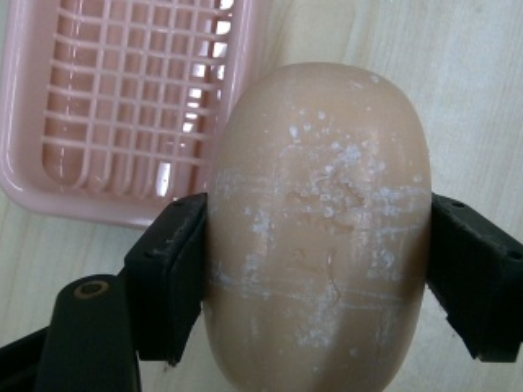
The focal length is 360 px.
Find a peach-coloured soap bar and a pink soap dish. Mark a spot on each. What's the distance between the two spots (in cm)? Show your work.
Peach-coloured soap bar: pixel (319, 198), depth ~ 7.5 cm
Pink soap dish: pixel (128, 71), depth ~ 14.1 cm
Offset across the image ~ 8.6 cm
Depth offset = 14.1 - 7.5 = 6.6 cm
Total distance = sqrt(offset across the image**2 + depth offset**2) = sqrt(8.6**2 + 6.6**2) = 10.8 cm
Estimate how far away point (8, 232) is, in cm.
15.6
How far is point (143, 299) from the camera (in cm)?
6.8
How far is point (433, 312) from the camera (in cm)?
15.7
